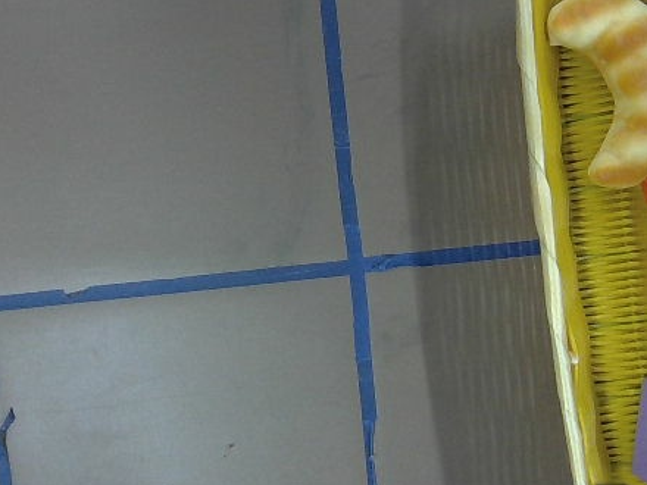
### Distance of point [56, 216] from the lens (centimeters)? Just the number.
43.6

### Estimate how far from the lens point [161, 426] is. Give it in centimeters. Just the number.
44.0

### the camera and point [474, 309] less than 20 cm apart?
Nope

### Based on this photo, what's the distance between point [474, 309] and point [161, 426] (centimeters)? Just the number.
21.5

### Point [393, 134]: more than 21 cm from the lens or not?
Yep

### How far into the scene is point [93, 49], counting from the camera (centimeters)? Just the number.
43.1

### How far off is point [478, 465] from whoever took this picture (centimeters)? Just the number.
43.6

